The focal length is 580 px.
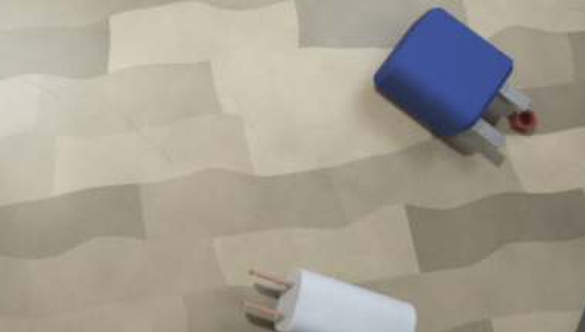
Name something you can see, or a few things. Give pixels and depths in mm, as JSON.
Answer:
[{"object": "charger", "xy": [343, 318], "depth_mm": 232}, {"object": "nut", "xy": [519, 124], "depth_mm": 296}, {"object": "plug", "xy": [449, 77], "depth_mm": 268}]

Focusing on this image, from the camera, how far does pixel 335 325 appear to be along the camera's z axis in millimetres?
230

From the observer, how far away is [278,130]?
26.8 cm

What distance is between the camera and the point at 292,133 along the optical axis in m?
0.269

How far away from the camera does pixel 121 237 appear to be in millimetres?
238

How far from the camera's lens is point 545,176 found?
0.987 ft

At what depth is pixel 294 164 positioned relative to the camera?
267 mm

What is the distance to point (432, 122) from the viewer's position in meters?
0.280
